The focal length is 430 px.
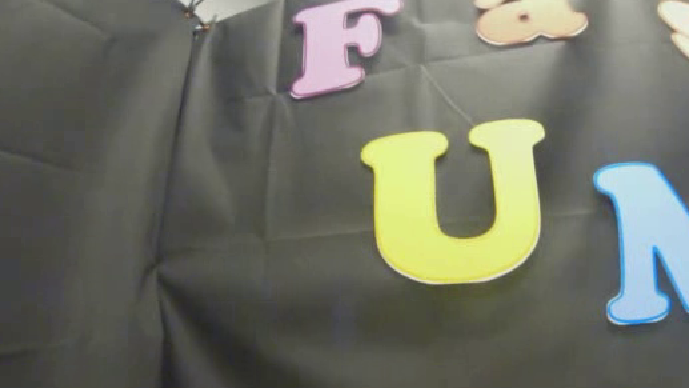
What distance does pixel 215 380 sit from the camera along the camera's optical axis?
826 mm

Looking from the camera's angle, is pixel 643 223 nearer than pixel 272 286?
Yes

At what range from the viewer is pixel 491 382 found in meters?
0.637

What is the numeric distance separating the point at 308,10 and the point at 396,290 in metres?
0.958

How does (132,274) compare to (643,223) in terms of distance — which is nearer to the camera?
(643,223)

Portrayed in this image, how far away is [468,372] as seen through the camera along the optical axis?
0.660 meters

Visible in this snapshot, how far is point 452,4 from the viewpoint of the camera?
997 mm

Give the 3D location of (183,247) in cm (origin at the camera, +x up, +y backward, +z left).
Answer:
(-12.8, -93.6, 37.6)

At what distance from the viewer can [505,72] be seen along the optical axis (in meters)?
0.846

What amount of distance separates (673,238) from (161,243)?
1088mm

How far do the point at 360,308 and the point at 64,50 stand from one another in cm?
98.2

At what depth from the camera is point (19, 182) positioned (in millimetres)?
673

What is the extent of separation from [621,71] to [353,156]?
62.5 cm

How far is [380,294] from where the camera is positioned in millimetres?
765

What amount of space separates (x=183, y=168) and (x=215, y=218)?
19.8 centimetres

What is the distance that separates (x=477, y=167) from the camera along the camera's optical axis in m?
0.787

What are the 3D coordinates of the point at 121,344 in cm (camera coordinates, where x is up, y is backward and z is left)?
(-33.8, -76.6, 48.2)

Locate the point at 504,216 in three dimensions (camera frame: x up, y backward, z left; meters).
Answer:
(-0.038, -0.730, -0.287)

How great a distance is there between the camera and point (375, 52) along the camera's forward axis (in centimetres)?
100.6

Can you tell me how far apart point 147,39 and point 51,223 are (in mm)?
715
